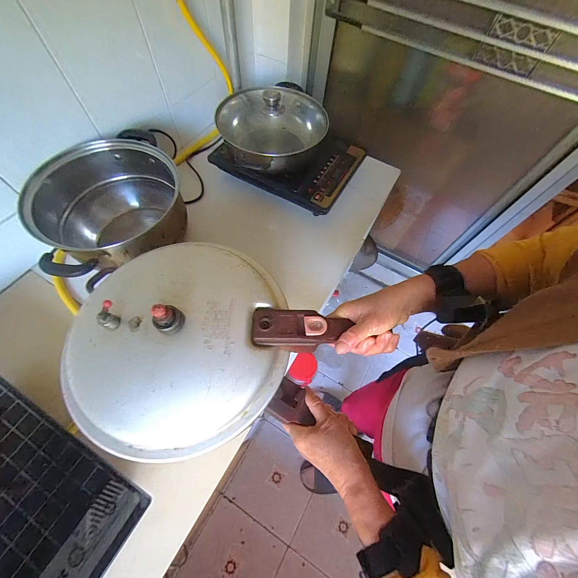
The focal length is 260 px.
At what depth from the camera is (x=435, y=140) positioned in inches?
36.60

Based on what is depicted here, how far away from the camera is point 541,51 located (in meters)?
0.601

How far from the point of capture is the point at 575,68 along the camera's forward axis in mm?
609

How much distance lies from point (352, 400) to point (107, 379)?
65.4 centimetres

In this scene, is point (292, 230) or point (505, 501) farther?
point (292, 230)

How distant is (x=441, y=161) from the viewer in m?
0.996

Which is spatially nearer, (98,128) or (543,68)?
(98,128)

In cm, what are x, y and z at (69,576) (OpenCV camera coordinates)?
(-26.5, 34.7, 31.2)

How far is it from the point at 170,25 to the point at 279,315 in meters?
0.732

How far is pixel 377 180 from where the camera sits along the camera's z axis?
0.752m

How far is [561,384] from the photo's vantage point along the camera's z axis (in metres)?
0.166

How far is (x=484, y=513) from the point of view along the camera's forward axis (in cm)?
17.6

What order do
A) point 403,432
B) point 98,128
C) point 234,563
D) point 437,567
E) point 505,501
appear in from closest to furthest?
point 505,501
point 437,567
point 403,432
point 98,128
point 234,563

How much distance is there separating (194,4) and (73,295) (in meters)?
0.833

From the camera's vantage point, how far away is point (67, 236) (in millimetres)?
488

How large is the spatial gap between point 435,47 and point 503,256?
2.377 ft

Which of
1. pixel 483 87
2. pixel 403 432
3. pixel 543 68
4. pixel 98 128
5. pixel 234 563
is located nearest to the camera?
pixel 403 432

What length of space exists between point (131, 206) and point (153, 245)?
216 mm

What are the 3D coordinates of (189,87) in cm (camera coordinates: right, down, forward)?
(-27.9, -56.5, 72.4)

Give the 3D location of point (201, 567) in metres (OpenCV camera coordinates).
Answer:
(-0.294, 0.939, 0.871)

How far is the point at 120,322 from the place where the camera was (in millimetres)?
313

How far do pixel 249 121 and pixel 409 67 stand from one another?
0.626 m

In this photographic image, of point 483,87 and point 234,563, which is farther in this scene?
point 234,563
